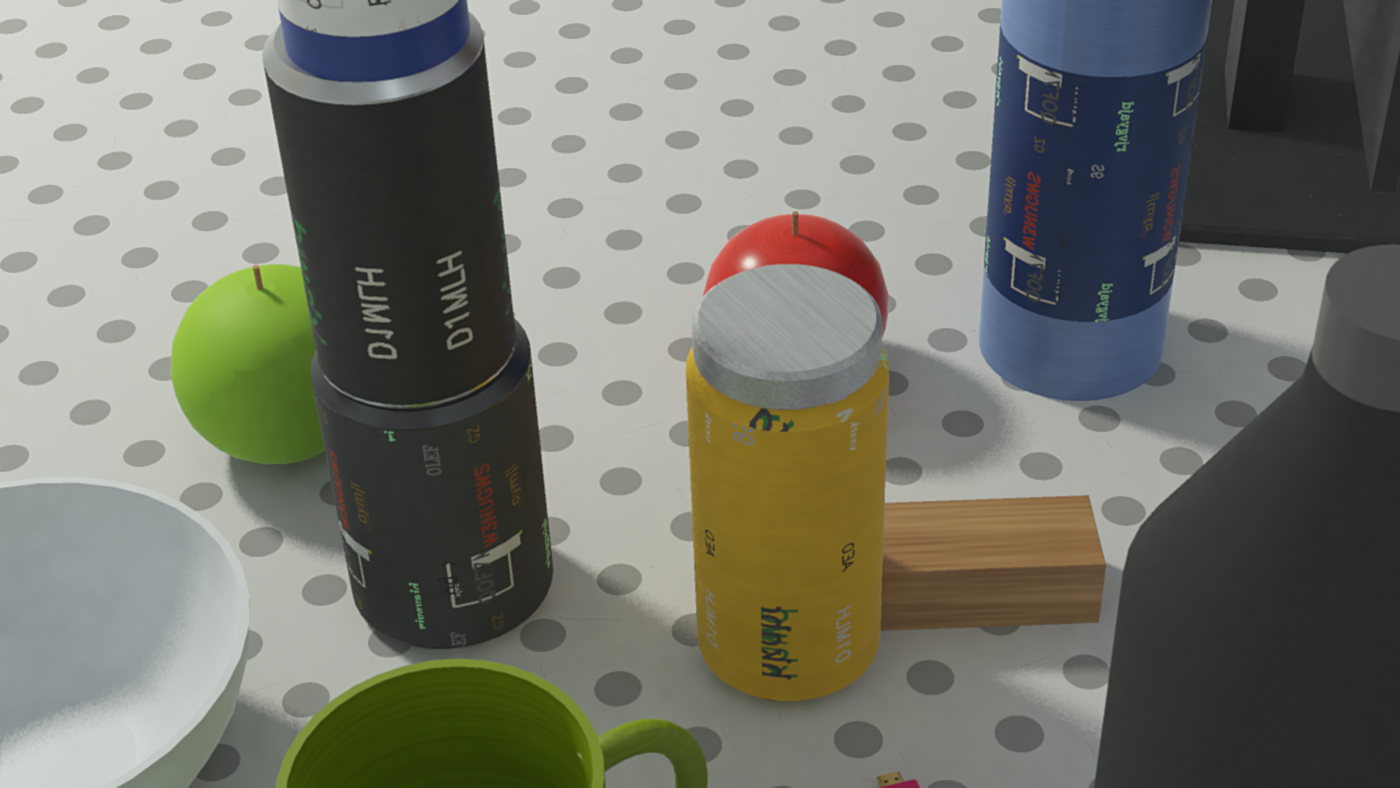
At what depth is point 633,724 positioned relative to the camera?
605mm

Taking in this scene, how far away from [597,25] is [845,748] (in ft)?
1.665

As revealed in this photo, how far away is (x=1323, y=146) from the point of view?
96.7 cm

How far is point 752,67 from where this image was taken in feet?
3.469

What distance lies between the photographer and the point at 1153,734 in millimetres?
427

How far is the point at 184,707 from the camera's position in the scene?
715 mm

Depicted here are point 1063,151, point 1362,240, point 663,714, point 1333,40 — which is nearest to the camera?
point 663,714

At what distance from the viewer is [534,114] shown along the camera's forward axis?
3.375 ft

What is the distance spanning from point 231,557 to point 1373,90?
42.4cm

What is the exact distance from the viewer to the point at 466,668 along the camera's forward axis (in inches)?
23.97

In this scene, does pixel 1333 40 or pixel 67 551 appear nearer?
pixel 67 551

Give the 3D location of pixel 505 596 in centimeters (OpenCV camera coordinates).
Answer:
(-6.8, 7.1, 73.9)

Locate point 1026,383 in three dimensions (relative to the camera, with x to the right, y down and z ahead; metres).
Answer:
(0.132, -0.004, 0.850)

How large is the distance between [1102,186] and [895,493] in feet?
0.458

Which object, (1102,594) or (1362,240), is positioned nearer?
(1102,594)

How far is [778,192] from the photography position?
3.180ft

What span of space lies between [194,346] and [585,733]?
282mm
